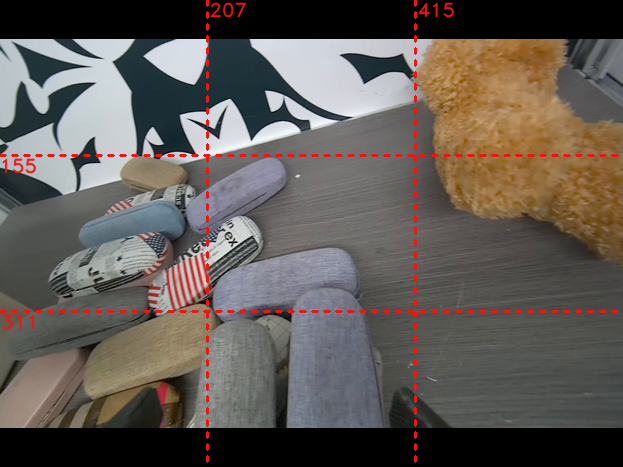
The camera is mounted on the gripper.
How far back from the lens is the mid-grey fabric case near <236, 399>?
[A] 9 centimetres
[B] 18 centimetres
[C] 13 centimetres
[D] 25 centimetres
B
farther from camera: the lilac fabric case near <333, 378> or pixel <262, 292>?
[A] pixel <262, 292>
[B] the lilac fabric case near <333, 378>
A
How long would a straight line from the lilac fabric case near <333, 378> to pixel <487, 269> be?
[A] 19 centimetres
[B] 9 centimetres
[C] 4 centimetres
A
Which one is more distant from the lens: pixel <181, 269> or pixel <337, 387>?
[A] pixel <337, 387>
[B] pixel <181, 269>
B
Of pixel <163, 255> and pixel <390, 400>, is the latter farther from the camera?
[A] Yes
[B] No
B
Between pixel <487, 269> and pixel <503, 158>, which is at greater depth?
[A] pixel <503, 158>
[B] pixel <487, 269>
B
